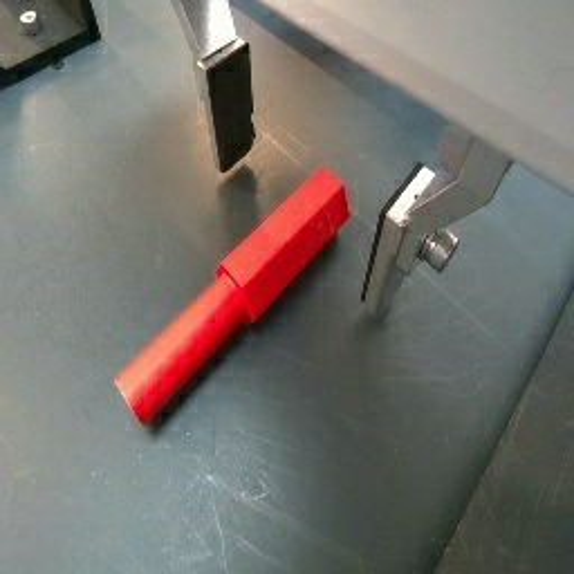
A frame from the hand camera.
Question: What's the z-distance of pixel [126, 341] from the camera? I need it in m.
Answer: 0.13

Question: What's the range from the camera to pixel [88, 382]? I need it in m.
Answer: 0.13

Question: ok so pixel [380, 362] and pixel [59, 200], which one is further away from the camera in this shot
Answer: pixel [59, 200]

Question: please estimate depth for pixel [397, 227]
I need it in m.
Answer: 0.11

Question: How do pixel [288, 182] and pixel [93, 480] compare, which is closer to the camera?
Answer: pixel [93, 480]

